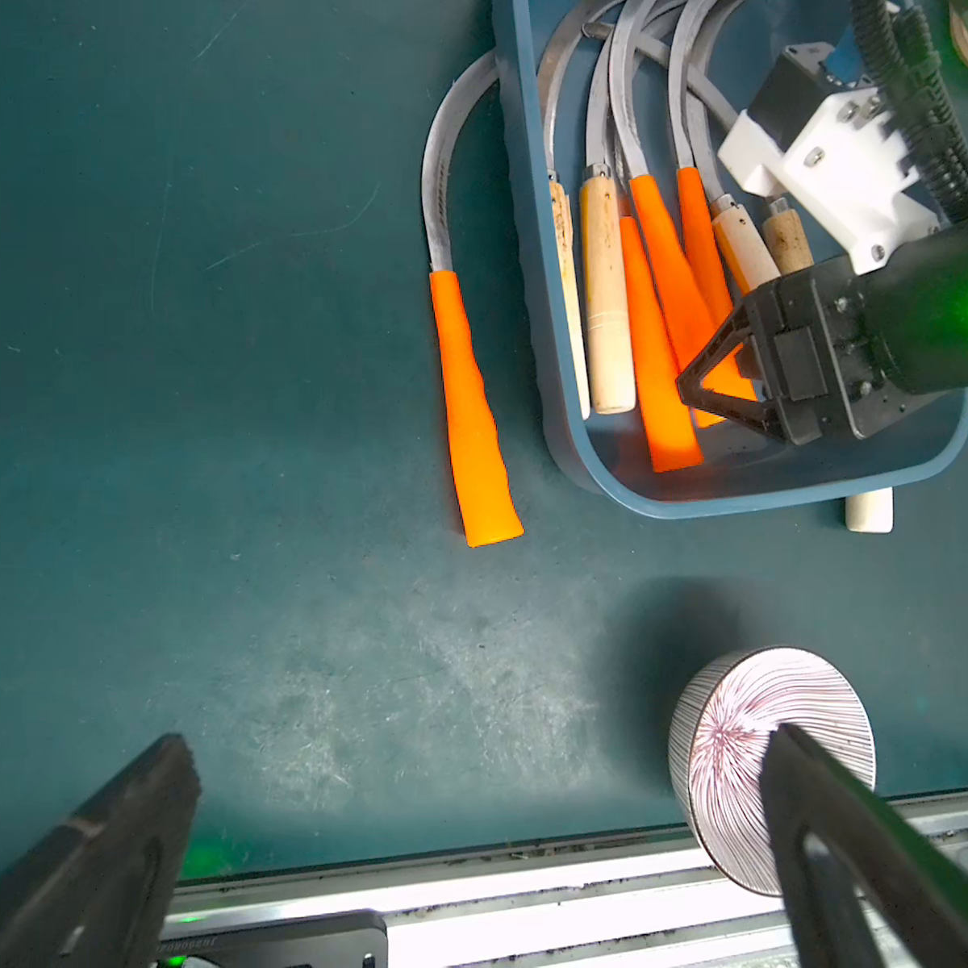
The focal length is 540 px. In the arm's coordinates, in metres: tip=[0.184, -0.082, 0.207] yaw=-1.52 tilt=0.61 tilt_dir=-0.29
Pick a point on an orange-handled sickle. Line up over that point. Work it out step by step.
Orange-handled sickle: pixel (490, 515)
Spot straight below the gripper: (373, 616)
Gap right in the image: about 0.060 m
Gap up in the image: about 0.049 m
Image right, in the arm's axes = (cos(yaw), sin(yaw)) = (cos(-1.52), sin(-1.52)) = (0.051, -0.999)
Image up, in the arm's axes = (-sin(yaw), cos(yaw)) = (0.999, 0.051)
Move = gap right * image right + gap up * image up = 0.060 * (0.051, -0.999) + 0.049 * (0.999, 0.051) = (0.052, -0.057) m
New position = tip + move = (0.184, -0.082) + (0.052, -0.057) = (0.236, -0.139) m
Length of the move = sqrt(0.052^2 + (-0.057)^2) = 0.077 m
Lined up to begin with (within 0.02 m)? 0.077 >= 0.02, so no
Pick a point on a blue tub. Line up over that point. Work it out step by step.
Blue tub: pixel (903, 452)
Spot straight below the gripper: (373, 616)
Gap right in the image: about 0.291 m
Gap up in the image: about 0.082 m
Image right, in the arm's axes = (cos(yaw), sin(yaw)) = (cos(-1.52), sin(-1.52)) = (0.051, -0.999)
Image up, in the arm's axes = (-sin(yaw), cos(yaw)) = (0.999, 0.051)
Move = gap right * image right + gap up * image up = 0.291 * (0.051, -0.999) + 0.082 * (0.999, 0.051) = (0.097, -0.287) m
New position = tip + move = (0.184, -0.082) + (0.097, -0.287) = (0.281, -0.369) m
Length of the move = sqrt(0.097^2 + (-0.287)^2) = 0.303 m
Lined up to begin with (within 0.02 m)? 0.303 >= 0.02, so no
